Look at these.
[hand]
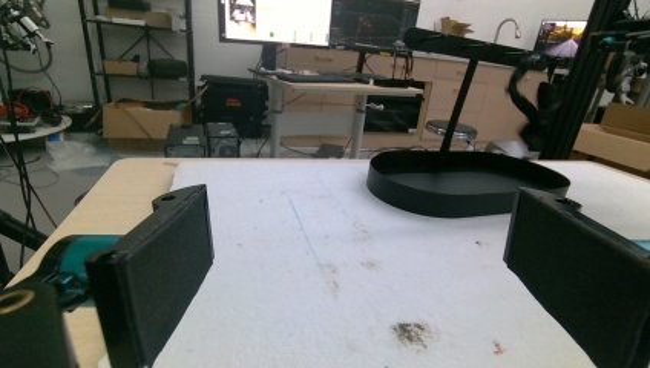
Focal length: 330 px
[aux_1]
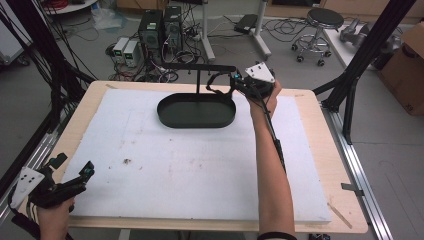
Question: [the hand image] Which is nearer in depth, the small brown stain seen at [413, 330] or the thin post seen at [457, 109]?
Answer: small brown stain

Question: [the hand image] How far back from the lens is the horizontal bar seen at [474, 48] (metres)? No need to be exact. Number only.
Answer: 0.4

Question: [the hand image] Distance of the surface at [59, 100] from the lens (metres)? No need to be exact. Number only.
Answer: 2.7

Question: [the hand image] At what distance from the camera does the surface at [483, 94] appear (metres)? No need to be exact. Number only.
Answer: 3.0

